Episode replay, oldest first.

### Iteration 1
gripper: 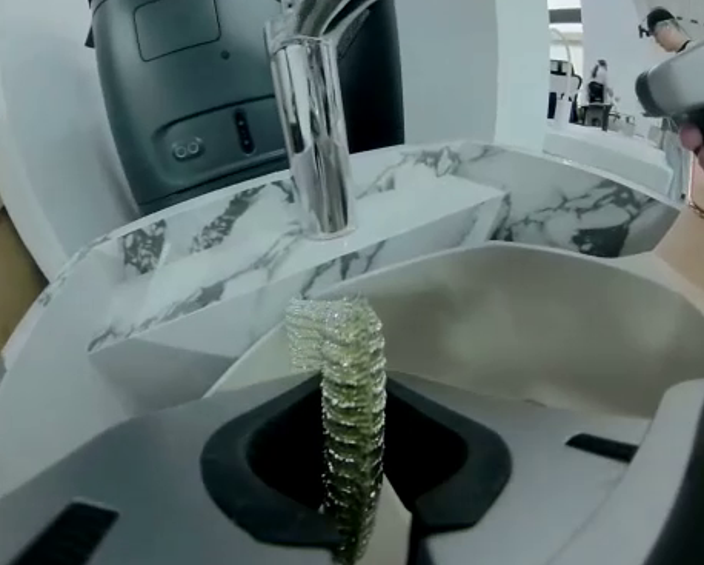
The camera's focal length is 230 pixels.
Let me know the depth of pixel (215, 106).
Approximately 33.8 cm.
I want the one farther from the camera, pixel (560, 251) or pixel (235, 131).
Pixel (235, 131).
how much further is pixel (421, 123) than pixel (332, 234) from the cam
Approximately 25.5 cm.

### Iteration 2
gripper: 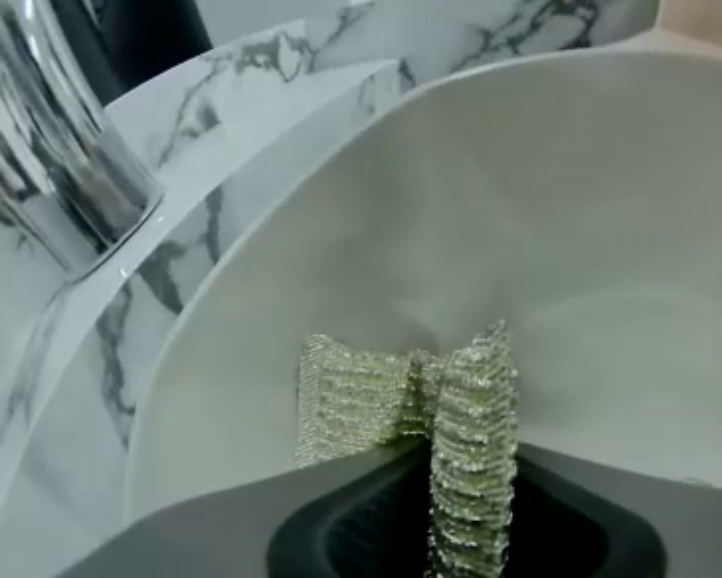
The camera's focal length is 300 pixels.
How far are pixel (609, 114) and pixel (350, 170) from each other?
Approximately 9.0 cm.

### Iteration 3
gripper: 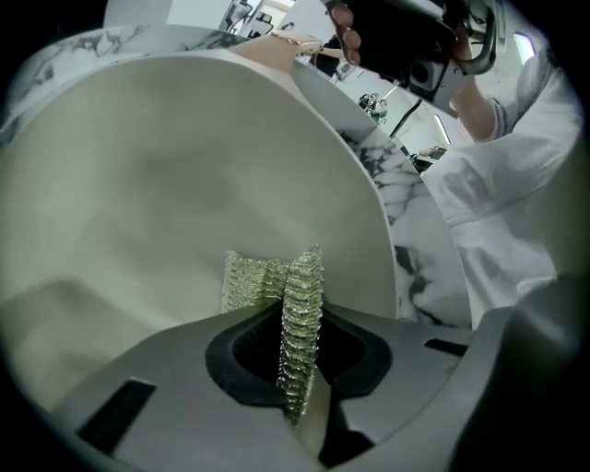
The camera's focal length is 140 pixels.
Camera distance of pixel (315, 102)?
Approximately 13.0 cm.
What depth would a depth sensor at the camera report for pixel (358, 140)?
Approximately 16.4 cm.
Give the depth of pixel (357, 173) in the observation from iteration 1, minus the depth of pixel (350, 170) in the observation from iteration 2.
12.3 cm.
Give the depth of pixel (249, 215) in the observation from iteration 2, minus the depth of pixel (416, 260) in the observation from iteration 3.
3.4 cm.

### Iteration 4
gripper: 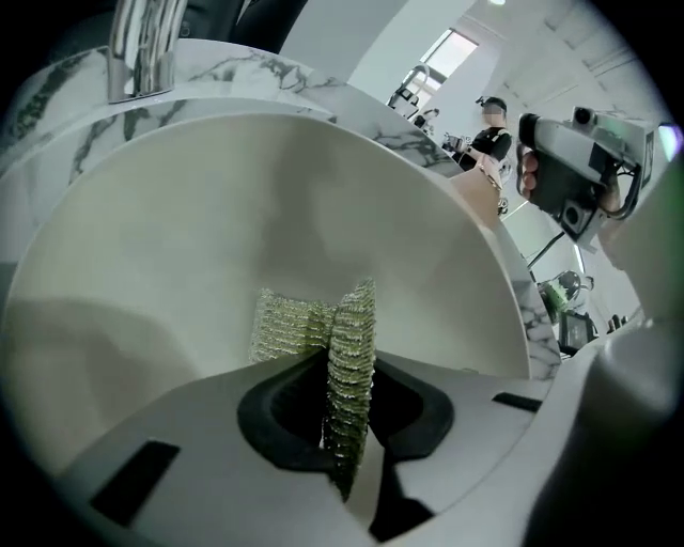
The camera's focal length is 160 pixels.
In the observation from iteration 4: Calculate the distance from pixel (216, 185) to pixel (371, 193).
Approximately 9.2 cm.
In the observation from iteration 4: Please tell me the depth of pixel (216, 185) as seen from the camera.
Approximately 7.5 cm.
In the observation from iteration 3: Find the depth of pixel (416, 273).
Approximately 7.2 cm.
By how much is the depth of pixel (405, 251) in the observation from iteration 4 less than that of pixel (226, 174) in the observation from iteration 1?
31.9 cm.
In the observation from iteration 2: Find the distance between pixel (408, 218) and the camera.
Approximately 11.0 cm.
